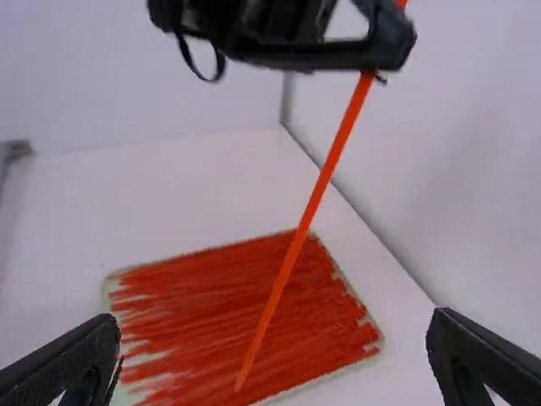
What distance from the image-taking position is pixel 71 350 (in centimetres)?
7.3

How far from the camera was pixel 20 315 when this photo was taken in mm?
467

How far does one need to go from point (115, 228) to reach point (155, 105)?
33.5 centimetres

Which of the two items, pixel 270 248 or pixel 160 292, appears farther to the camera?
pixel 270 248

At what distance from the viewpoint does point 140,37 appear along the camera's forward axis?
69.7 cm

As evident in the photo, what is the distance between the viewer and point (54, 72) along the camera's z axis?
2.214 feet

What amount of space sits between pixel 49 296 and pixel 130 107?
1.502 feet

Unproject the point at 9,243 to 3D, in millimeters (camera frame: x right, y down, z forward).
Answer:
(-438, 68, 559)

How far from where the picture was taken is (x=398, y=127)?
58.6cm

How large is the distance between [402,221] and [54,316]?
58.4 centimetres

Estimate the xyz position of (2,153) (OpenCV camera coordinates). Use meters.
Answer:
(-0.560, -0.104, 0.695)

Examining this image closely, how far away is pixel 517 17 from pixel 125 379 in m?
0.646

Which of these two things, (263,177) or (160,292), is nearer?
(160,292)

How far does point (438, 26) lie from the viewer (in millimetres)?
483

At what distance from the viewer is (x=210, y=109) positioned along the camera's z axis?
0.856m

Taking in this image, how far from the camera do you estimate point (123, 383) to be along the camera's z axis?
16.19 inches

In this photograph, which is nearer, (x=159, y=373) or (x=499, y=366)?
(x=499, y=366)

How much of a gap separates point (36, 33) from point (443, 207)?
789 mm

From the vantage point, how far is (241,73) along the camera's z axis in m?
0.832

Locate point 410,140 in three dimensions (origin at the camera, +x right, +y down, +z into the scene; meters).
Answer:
(0.238, -0.107, 0.569)

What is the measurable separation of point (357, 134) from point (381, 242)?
22.7 cm

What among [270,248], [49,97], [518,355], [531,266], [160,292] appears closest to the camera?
[518,355]

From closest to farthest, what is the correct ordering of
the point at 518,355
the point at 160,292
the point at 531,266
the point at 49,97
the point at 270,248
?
1. the point at 518,355
2. the point at 531,266
3. the point at 160,292
4. the point at 270,248
5. the point at 49,97
